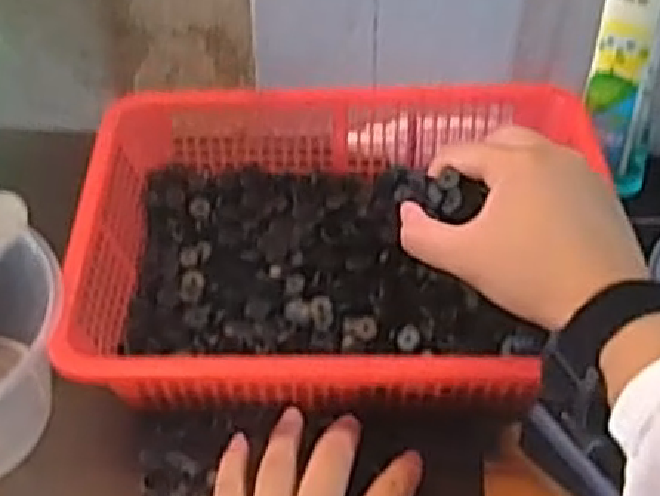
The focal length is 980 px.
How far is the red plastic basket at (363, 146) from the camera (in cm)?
57.4
